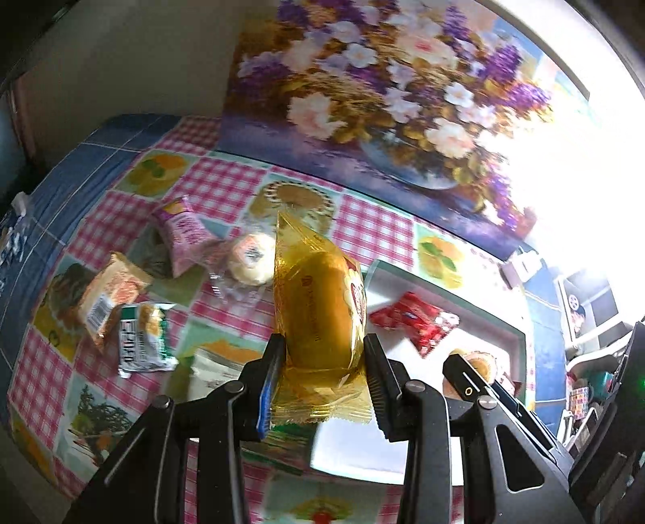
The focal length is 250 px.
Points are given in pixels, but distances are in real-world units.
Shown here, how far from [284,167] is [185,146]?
0.656ft

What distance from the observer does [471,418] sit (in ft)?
0.210

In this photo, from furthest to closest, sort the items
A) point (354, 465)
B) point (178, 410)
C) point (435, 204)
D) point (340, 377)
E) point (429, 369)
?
point (435, 204), point (429, 369), point (354, 465), point (340, 377), point (178, 410)

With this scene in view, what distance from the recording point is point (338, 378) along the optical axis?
0.105 m

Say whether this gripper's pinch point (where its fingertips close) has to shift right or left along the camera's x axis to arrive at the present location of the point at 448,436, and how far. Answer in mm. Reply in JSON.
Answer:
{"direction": "right", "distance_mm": 36}

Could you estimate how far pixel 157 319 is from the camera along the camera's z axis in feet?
0.644

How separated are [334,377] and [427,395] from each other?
0.145ft

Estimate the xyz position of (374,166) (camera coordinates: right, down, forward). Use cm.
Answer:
(8.2, -17.0, 34.8)

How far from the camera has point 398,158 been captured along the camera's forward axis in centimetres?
33.1

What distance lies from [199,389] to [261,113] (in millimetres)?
375

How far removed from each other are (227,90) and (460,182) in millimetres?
401

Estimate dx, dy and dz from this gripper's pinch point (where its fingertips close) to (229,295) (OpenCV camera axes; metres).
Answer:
(-0.089, -0.017, 0.098)

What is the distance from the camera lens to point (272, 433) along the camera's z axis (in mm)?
178

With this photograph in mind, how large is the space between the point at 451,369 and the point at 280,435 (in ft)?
0.486

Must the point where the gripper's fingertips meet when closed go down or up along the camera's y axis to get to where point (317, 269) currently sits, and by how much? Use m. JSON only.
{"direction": "up", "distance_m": 0.038}

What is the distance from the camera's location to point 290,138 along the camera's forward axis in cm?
33.8

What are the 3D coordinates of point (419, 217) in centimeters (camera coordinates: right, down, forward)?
(16.7, -10.2, 39.0)

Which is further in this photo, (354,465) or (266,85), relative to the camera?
(266,85)

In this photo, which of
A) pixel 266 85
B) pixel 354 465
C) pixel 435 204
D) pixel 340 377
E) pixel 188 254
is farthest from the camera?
pixel 435 204

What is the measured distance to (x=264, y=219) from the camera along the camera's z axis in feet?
1.023

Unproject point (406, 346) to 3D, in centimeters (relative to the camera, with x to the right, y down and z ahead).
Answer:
(9.9, 8.0, 26.8)

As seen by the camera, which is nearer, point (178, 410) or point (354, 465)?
point (178, 410)

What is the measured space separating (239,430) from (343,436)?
18.4 centimetres

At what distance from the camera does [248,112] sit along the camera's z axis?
1.028 feet

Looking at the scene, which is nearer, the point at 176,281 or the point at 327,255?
the point at 327,255

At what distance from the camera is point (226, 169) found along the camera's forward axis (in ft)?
1.131

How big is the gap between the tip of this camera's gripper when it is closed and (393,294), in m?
0.189
